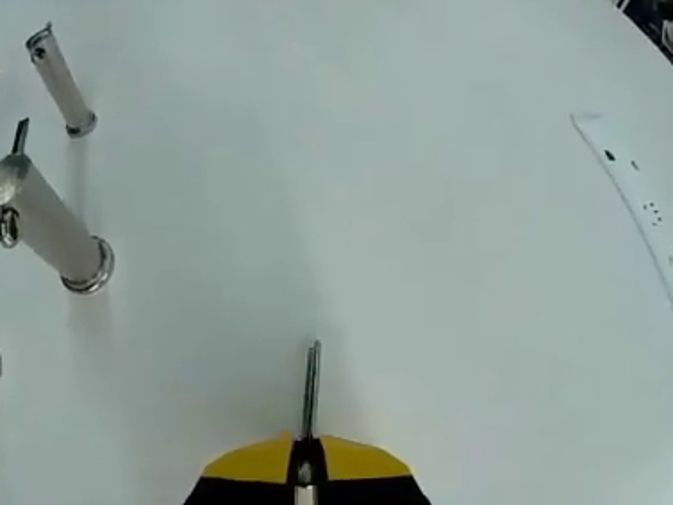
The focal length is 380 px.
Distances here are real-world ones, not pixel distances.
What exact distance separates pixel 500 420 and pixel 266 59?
0.724 ft

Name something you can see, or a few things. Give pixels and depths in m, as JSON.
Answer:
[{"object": "cotter pin", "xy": [311, 382], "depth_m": 0.129}]

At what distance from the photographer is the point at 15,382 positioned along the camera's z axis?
0.105 meters

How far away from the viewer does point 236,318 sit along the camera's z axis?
135mm

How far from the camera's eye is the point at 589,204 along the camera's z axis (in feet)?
0.645

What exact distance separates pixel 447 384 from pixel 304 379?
56 millimetres

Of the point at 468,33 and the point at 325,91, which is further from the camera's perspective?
the point at 468,33

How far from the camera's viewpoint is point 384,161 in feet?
0.584

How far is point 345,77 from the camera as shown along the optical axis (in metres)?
0.202

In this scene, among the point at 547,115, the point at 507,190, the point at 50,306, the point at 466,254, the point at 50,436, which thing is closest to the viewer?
the point at 50,436

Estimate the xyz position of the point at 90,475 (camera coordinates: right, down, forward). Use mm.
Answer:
(-88, 82, 99)

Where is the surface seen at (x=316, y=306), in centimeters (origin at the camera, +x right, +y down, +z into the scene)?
(-0.7, 2.0, 14.2)

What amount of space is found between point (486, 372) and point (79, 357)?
0.163 m

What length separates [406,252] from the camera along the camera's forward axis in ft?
0.520

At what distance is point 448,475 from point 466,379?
39 mm

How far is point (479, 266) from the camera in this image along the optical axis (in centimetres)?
16.2

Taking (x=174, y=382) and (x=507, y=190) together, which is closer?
(x=174, y=382)

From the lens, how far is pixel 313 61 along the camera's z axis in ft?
0.672
